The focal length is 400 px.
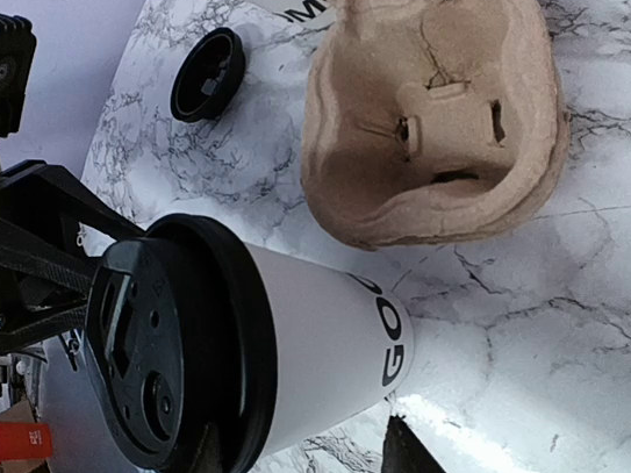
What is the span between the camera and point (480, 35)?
0.142m

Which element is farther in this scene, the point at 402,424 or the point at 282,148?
the point at 282,148

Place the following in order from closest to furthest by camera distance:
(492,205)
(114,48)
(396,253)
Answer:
1. (492,205)
2. (396,253)
3. (114,48)

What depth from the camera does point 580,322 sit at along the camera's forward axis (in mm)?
132

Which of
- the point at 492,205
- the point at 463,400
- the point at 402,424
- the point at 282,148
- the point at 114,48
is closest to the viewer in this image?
the point at 402,424

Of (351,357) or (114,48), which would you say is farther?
(114,48)

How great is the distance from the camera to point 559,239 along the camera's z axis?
0.142 metres

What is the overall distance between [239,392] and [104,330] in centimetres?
5.9

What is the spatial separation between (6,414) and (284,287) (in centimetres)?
104.9

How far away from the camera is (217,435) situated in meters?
0.088

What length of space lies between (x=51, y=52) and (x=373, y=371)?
686 mm

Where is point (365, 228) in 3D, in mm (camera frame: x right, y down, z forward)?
(18, -3, 141)

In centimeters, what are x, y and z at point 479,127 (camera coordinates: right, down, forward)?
(7.0, -4.6, 15.7)

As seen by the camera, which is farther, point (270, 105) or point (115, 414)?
point (270, 105)

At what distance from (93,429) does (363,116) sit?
0.515 meters

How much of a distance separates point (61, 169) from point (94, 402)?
393mm

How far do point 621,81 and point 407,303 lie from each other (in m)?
0.143

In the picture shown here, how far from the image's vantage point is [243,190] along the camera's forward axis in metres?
0.280

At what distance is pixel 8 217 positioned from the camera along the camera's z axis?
0.487 feet

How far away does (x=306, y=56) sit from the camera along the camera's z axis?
0.851ft

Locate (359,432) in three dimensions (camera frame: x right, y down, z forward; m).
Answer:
(0.023, 0.101, 0.189)

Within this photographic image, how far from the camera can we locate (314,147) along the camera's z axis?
16.4 cm

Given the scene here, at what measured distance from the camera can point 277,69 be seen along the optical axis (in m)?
0.278
